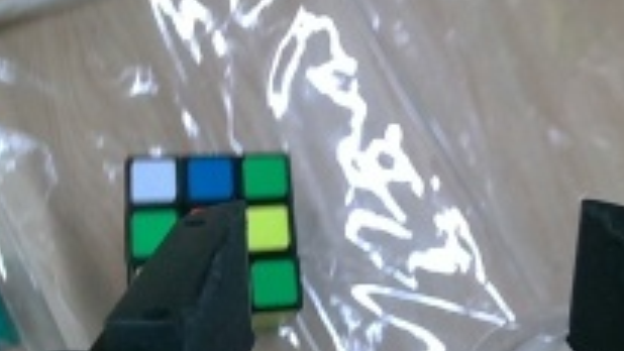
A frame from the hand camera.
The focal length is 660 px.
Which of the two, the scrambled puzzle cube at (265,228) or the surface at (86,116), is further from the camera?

surface at (86,116)

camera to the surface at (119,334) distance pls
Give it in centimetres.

6.9

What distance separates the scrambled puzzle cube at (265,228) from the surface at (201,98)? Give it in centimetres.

9.6

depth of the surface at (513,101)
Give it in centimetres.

32.9

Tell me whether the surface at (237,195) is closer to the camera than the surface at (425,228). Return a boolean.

true

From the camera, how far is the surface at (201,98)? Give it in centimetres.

29.7

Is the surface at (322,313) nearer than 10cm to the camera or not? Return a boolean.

false

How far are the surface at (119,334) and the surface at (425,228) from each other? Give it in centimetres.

23.9

